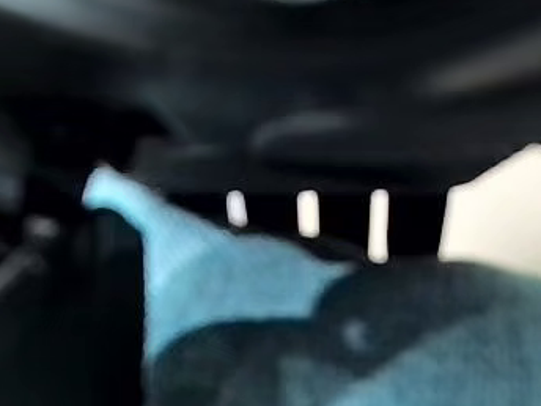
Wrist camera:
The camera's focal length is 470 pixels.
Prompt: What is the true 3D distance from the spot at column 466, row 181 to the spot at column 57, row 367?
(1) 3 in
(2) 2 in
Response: (1) 3 in

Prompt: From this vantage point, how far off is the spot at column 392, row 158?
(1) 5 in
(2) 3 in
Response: (2) 3 in

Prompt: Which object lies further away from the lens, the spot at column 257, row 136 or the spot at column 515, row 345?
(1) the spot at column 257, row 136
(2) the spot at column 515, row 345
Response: (2) the spot at column 515, row 345

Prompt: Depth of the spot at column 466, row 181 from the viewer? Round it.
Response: 3 in

